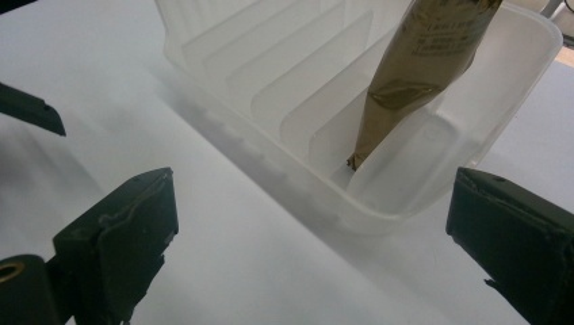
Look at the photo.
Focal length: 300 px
[request] Please report the distance between the lens and the brown paper pouch at 413,67.
[reply] Approx. 5.3 inches.
[request] Please report the distance between the lens and point 333,297.
[reply] Approx. 7.0 inches.
[request] Please report the distance between the lens and point 102,52.
[reply] Approx. 12.5 inches.
